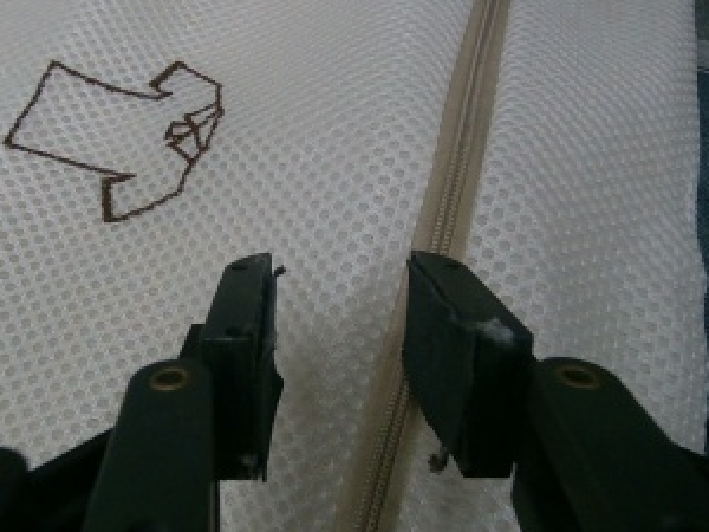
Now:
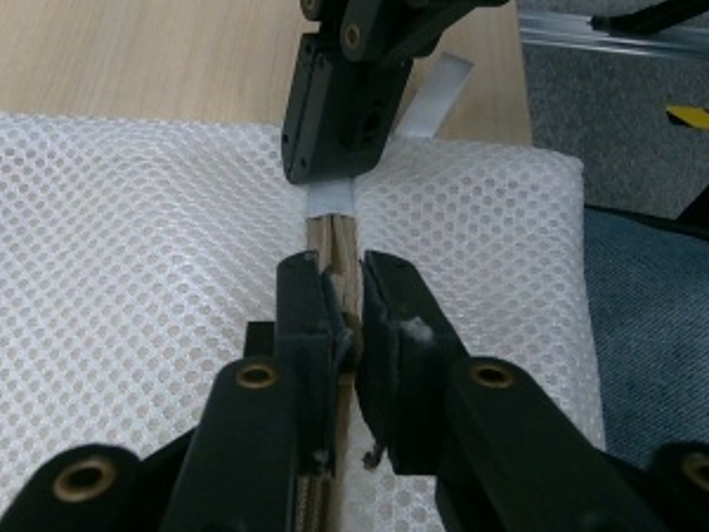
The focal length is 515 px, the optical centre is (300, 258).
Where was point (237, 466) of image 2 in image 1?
on the gripper
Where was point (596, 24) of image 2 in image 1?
out of view
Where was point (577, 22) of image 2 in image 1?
out of view
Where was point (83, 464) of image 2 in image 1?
on the gripper
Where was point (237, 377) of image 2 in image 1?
on the gripper
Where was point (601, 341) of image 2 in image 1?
out of view
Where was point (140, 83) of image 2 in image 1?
out of view
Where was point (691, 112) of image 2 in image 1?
out of view
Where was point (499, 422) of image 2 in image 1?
on the gripper
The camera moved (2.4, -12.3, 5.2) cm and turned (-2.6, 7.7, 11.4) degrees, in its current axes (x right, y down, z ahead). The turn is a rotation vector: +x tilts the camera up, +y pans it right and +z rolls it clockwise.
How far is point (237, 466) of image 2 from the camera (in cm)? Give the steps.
Same point in image 1: it moves with the camera, so can't triangulate
Depth ≈ 5.5 cm
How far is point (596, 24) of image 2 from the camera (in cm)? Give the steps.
Same point in image 1: out of view, so can't triangulate
Depth ≈ 105.6 cm
